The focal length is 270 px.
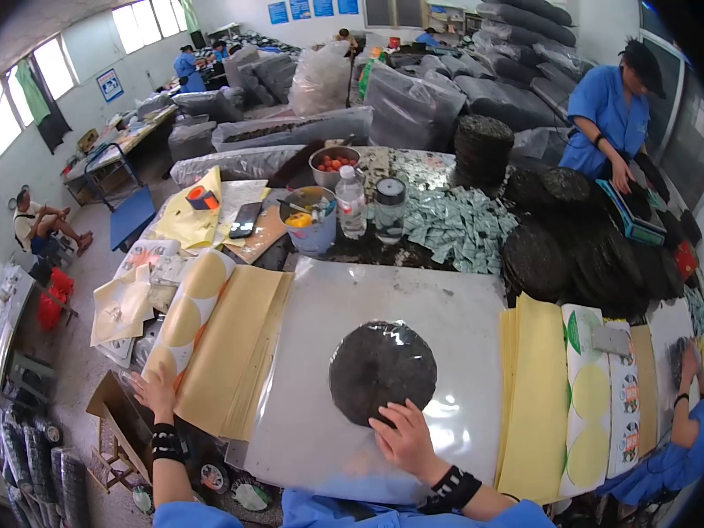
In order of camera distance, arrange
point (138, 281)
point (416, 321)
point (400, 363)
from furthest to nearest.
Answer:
1. point (138, 281)
2. point (416, 321)
3. point (400, 363)

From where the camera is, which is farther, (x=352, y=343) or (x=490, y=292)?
(x=490, y=292)

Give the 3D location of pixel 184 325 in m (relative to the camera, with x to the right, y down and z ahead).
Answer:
(-0.402, 0.143, 0.548)

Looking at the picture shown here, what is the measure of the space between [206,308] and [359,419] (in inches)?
17.01

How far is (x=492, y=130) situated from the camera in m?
0.74

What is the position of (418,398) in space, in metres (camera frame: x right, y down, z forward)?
(0.122, 0.239, 0.432)

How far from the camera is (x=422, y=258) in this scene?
70.3cm

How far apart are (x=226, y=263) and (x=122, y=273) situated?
0.48 m

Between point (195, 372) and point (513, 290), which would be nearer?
point (195, 372)

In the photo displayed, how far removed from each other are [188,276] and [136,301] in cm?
23.7

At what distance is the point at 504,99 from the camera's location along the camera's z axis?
1291 millimetres

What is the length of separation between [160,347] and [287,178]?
65.4 centimetres

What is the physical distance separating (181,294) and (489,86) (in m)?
2.20

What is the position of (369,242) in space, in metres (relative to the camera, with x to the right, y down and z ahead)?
(0.047, -0.060, 0.736)

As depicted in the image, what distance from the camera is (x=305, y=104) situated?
2.09m

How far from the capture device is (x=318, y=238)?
2.182ft

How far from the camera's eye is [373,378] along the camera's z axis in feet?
1.45

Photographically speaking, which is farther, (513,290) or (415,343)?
(513,290)

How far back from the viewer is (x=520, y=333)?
0.51 meters

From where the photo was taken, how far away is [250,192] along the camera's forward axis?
87.3 centimetres

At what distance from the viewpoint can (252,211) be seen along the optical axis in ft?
2.68

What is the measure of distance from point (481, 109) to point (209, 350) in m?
1.82

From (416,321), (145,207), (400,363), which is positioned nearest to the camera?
(400,363)
